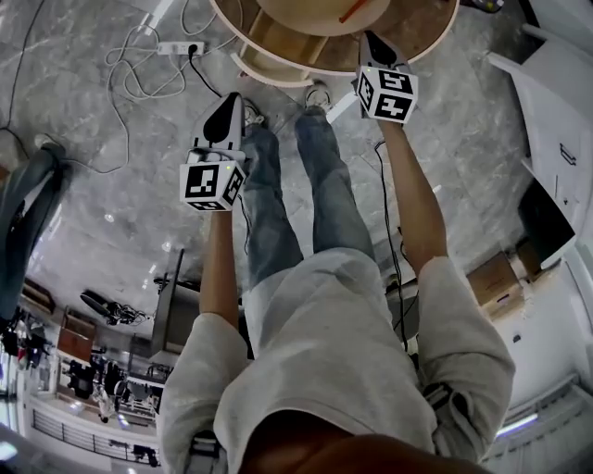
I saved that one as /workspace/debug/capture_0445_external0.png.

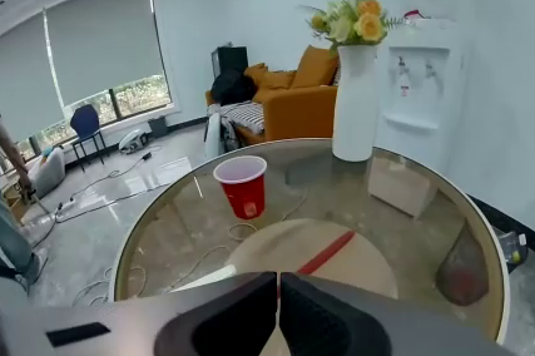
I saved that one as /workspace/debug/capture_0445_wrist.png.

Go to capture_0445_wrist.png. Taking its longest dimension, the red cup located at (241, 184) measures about 0.089 m.
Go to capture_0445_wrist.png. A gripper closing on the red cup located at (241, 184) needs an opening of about 0.054 m.
